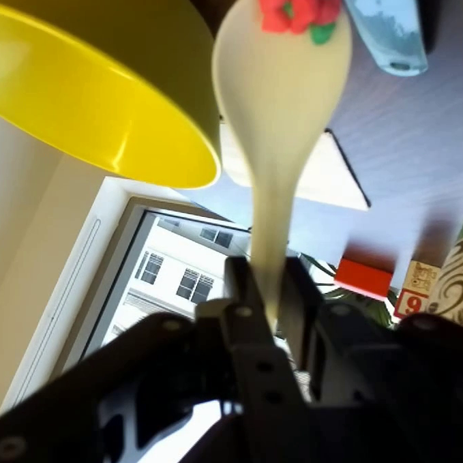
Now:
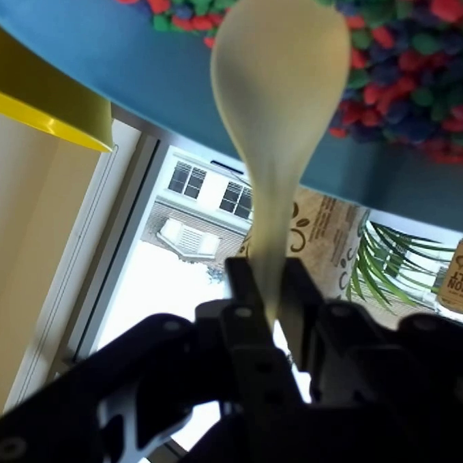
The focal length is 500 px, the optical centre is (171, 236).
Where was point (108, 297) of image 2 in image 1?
hidden
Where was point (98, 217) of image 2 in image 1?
[73, 300]
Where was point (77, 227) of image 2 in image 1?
[49, 310]
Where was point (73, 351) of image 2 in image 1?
hidden
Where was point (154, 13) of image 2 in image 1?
out of view
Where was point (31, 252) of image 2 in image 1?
out of view
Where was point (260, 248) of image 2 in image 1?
moved
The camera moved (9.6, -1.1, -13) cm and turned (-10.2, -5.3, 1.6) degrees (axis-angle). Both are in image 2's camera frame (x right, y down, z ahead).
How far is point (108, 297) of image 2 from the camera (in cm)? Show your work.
In image 1: hidden, so can't triangulate
Estimated depth ~ 182.8 cm
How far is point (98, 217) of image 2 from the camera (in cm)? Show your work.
In image 1: (73, 300)
Lens distortion: small
With the camera's turn undone = (73, 300) rotated by (10.2, 5.3, -1.6) degrees = (121, 212)
Parallax in x = 121 - 98 = 23 px
Pixels from centre = 121 - 171 = -50 px
Depth = (focal length * move right - pixels from centre * move ahead) / parallax = (500 * 9.6 - (-50) * (-13)) / 23 = (4800 - 650) / 23 = 4150 / 23 = 180.4 cm
